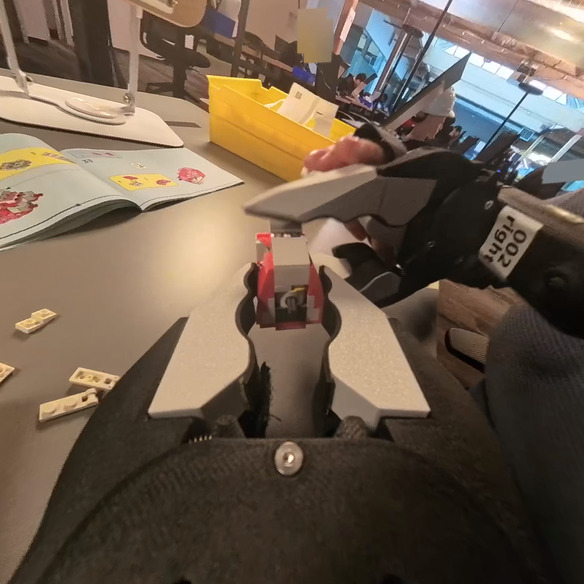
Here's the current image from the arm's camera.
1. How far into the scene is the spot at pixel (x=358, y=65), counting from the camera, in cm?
492.2 cm.
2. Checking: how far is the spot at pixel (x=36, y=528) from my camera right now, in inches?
3.9 in.
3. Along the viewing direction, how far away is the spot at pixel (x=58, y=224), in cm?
20.0 cm.
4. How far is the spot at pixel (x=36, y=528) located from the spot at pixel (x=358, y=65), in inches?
269.6 in.
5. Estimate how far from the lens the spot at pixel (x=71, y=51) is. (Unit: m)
2.878 m.
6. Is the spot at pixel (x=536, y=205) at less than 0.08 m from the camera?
Nope.
